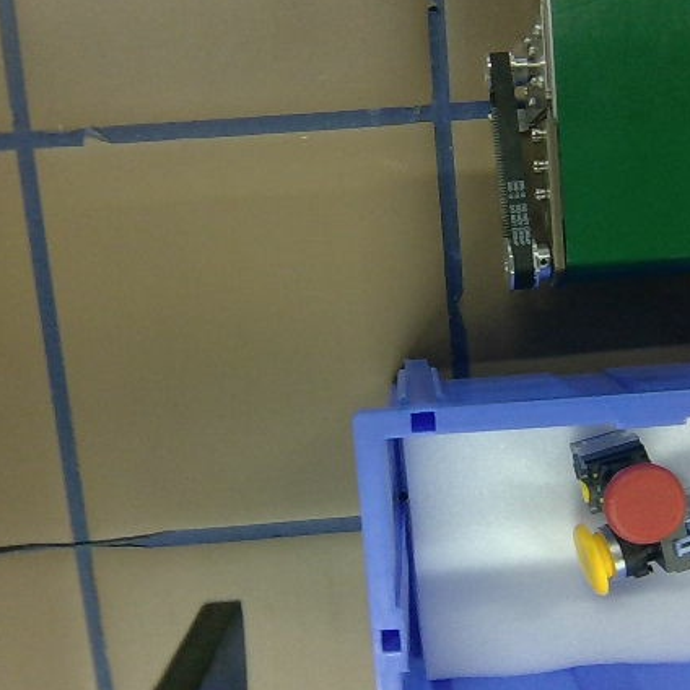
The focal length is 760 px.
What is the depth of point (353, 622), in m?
0.465
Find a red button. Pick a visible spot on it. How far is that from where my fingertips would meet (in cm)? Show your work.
Where the fingertips would meet: at (469, 616), depth ≈ 16.0 cm
Red button: at (643, 508), depth ≈ 35.8 cm
Forward = object depth − fingertip depth = 35.8 − 16.0 = 19.8 cm
Right of the fingertips ≈ 9.8 cm
Down from the fingertips ≈ 2.0 cm
Total distance = √(forward² + right² + down²) = √(19.8² + 9.8² + 2.0²) = 22.2 cm
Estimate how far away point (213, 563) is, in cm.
46.1
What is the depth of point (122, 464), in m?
0.454
